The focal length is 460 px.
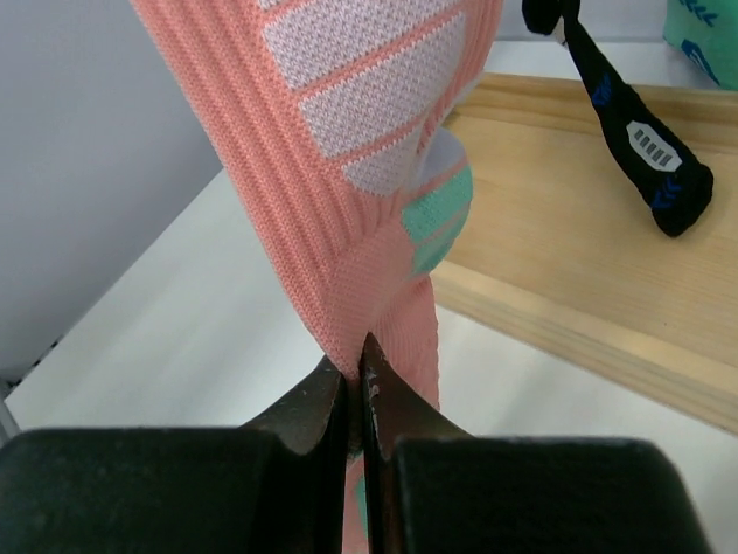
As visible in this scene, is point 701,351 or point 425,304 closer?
point 425,304

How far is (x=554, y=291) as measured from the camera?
1.160 feet

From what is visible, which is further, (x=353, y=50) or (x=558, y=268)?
(x=558, y=268)

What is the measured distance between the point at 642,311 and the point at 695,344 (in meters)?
0.037

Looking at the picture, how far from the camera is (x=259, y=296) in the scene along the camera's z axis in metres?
0.476

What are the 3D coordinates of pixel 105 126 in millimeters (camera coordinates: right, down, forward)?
(-341, -195, 587)

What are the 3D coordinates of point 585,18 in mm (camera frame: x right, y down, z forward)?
(254, -303, 532)

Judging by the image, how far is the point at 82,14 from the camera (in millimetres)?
533

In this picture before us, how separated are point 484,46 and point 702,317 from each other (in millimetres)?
288

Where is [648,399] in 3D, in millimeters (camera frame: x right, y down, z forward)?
(178, 78, 289)

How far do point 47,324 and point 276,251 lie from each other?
666mm

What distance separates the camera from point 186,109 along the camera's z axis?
0.656 metres

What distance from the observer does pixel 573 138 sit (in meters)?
0.437

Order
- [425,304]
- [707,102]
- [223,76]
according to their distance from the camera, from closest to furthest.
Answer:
[223,76]
[425,304]
[707,102]

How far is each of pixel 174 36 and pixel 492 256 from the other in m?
0.348

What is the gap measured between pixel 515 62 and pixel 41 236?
630 millimetres

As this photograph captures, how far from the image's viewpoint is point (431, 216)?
13.5cm

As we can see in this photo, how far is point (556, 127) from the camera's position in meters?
0.451

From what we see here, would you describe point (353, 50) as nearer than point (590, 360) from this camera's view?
Yes

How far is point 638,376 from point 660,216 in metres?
0.125

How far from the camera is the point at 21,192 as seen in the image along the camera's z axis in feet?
1.788

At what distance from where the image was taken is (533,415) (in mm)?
309

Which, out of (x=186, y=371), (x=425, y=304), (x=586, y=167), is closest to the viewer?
(x=425, y=304)
